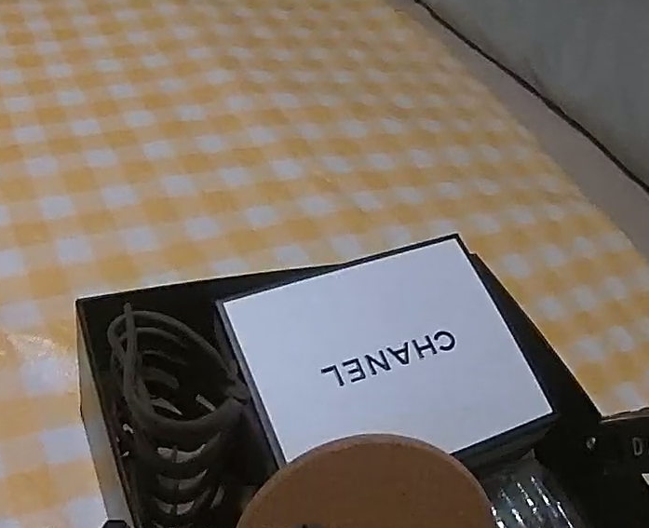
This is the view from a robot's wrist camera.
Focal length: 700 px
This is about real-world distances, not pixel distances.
- point-to-point distance the spot at pixel (218, 283)–the spot at pixel (143, 8): 0.40 m
- point-to-point distance the spot at pixel (148, 5)–the spot at pixel (91, 482): 0.46 m
- point-to-point distance the spot at pixel (152, 432)–the spot at pixel (87, 19): 0.45 m
- the spot at pixel (87, 19) depth from viewpoint: 0.54 m
- proximity winner the spot at pixel (143, 8) vs the spot at pixel (91, 482): the spot at pixel (91, 482)
- camera-nearest of the spot at pixel (152, 432) and the spot at pixel (218, 283): the spot at pixel (152, 432)
